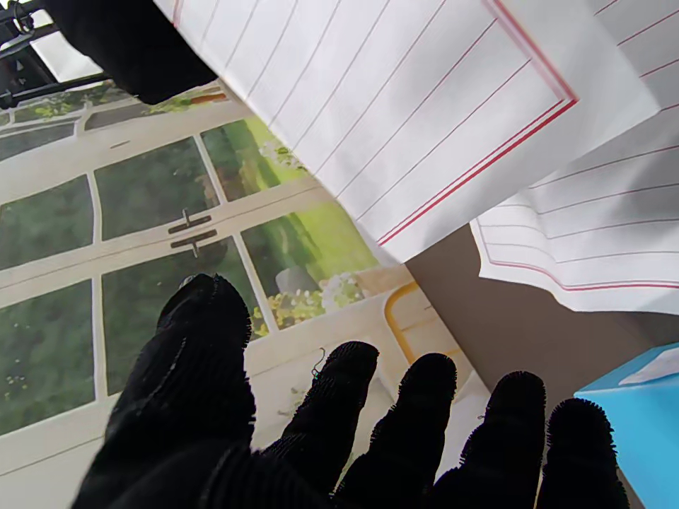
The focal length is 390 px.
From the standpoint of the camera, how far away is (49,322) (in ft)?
1.75

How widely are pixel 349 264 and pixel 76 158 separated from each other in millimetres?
588

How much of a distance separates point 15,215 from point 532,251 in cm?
79.7

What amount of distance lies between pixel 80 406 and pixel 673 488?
0.54 metres

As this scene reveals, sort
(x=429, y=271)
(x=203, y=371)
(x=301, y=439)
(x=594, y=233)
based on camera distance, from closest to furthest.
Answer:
(x=203, y=371) → (x=301, y=439) → (x=594, y=233) → (x=429, y=271)

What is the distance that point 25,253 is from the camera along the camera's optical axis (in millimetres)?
617

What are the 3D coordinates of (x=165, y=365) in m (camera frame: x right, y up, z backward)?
(-0.030, -0.019, -0.067)

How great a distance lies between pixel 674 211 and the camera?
0.530 feet

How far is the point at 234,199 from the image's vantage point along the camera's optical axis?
65.8 cm

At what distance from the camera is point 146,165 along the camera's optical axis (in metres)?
0.74

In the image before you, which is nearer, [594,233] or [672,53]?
[672,53]

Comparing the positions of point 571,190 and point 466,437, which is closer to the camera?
point 571,190

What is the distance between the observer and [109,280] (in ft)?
1.87

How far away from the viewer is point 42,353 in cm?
50.2

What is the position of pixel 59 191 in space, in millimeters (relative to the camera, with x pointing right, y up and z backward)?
(-493, 111, -707)

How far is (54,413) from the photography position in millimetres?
450

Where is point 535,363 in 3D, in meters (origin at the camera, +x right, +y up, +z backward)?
(0.174, -0.096, -0.330)

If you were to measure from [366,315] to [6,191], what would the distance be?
691 mm

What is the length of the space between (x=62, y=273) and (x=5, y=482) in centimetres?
28.2

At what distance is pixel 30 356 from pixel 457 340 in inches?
21.49

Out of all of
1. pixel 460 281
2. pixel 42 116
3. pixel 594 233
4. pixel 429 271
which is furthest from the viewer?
pixel 42 116

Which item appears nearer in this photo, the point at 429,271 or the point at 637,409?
the point at 637,409

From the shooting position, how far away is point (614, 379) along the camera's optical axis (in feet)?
0.57
